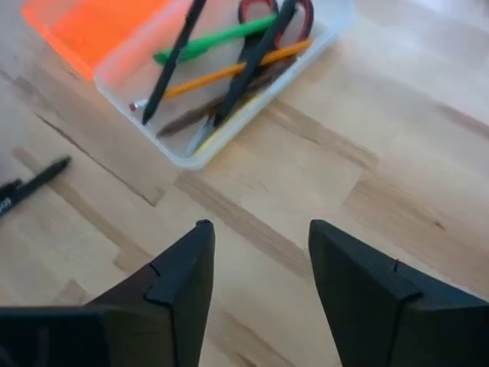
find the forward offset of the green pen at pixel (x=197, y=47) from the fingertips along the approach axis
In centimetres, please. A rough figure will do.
24cm
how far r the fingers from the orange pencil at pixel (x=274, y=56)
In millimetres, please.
232mm
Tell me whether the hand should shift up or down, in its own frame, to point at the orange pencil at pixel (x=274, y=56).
Up
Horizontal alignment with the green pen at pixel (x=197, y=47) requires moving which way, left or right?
Left
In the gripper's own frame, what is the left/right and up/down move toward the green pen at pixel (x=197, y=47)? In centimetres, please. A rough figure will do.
Left 5cm and up 7cm
